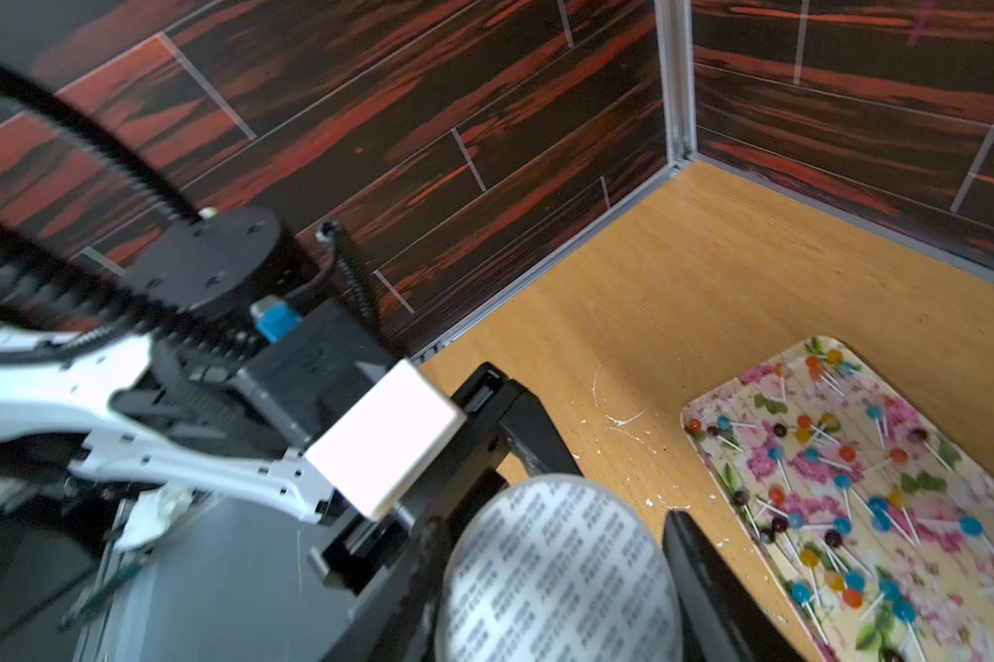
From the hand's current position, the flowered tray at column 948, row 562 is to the right.
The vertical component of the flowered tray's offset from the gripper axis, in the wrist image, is 23.5cm down.
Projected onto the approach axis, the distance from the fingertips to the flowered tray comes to 14.7cm.
